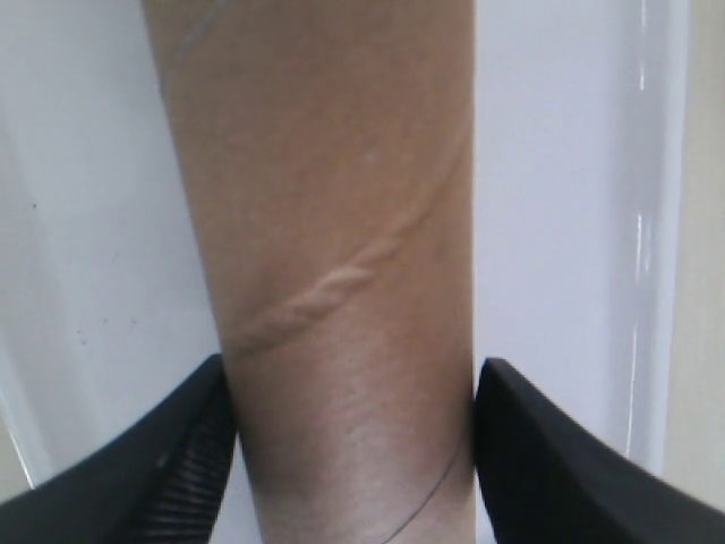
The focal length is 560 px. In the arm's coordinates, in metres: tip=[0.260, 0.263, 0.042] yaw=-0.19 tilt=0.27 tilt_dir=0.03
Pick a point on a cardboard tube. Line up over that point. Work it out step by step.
Cardboard tube: at (321, 113)
Going straight down, the gripper lands at: (358, 397)
Gap right in the image ~ -0.014 m
Gap up in the image ~ 0.061 m
Image right, in the arm's axes = (cos(yaw), sin(yaw)) = (cos(-0.19), sin(-0.19)) = (0.982, -0.189)
Image up, in the arm's axes = (-sin(yaw), cos(yaw)) = (0.189, 0.982)
Move = gap right * image right + gap up * image up = -0.014 * (0.982, -0.189) + 0.061 * (0.189, 0.982) = (-0.002, 0.063) m
New position = tip + move = (0.260, 0.263) + (-0.002, 0.063) = (0.258, 0.326) m
Distance to move = sqrt((-0.002)**2 + 0.063**2) = 0.063 m
Lined up before the move (within 0.02 m)? 0.063 >= 0.02, so no
